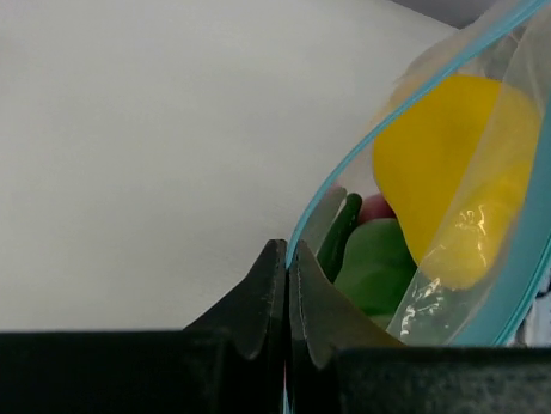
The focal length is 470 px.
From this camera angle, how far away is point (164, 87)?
0.457 meters

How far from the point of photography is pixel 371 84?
51.3 cm

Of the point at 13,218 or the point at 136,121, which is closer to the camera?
the point at 13,218

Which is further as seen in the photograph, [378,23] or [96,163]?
[378,23]

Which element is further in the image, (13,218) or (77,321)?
(13,218)

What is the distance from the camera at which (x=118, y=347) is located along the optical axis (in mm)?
34

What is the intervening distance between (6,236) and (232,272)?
176 millimetres

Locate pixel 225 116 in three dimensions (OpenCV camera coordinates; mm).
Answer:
(-49, -88, 454)

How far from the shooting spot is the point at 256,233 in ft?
1.321

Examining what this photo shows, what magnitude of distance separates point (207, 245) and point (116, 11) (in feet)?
0.938

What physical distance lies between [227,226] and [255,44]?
0.734ft

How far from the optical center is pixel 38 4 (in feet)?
1.567

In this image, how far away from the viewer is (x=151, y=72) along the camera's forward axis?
0.463 metres

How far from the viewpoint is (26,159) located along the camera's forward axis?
0.394 metres

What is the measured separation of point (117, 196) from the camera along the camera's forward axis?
394mm

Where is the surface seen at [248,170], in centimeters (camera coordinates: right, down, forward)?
(-2.5, -3.4, 43.1)

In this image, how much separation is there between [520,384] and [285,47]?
0.520m
